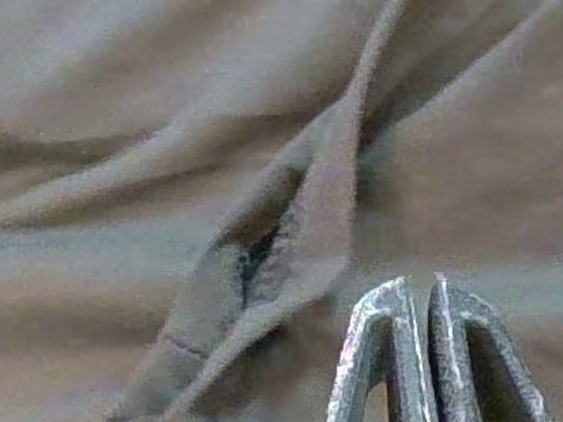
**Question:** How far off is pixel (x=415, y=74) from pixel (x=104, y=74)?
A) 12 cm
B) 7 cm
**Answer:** B

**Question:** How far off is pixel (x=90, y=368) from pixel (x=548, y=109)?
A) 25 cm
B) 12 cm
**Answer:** B

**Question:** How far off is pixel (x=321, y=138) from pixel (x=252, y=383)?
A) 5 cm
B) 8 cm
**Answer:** A

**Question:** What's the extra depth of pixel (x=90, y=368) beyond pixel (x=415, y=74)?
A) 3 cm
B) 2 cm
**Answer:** A

